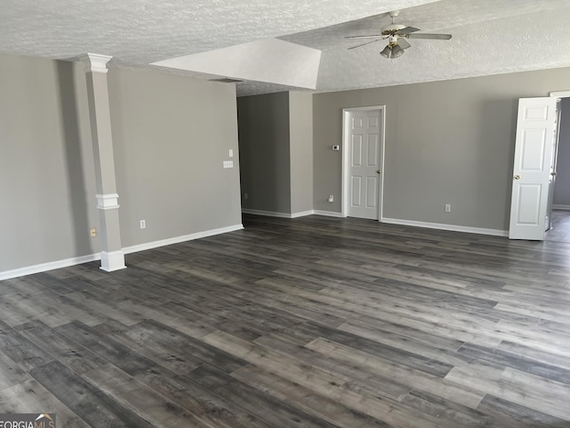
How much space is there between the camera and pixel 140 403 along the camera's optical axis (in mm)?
2307

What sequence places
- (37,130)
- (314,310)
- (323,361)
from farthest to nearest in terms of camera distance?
1. (37,130)
2. (314,310)
3. (323,361)

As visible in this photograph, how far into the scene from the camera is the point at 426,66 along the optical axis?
20.9ft

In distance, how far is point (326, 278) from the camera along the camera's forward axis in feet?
14.8

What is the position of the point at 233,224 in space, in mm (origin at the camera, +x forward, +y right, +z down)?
(7124, -909, 177)

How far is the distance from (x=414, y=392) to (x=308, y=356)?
738 millimetres

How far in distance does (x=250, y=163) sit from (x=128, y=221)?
360 centimetres

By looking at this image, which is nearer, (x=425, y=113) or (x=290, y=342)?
(x=290, y=342)

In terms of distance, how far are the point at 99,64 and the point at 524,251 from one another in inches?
228

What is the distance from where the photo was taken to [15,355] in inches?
113

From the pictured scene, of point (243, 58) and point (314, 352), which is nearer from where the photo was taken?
point (314, 352)

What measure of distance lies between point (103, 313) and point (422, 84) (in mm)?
5952

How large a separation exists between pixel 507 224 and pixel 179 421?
19.3ft

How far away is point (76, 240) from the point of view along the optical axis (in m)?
5.12

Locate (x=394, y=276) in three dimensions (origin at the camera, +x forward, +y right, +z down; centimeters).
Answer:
(453, 122, 69)

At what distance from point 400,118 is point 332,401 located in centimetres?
588

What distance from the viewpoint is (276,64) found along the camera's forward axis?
6500 mm

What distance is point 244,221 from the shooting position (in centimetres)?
800

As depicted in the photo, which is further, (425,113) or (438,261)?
(425,113)

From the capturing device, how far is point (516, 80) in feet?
19.8

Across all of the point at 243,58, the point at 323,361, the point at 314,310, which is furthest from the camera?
the point at 243,58

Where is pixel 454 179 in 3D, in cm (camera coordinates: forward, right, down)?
(677, 282, -58)

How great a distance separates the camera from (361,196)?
26.4 ft
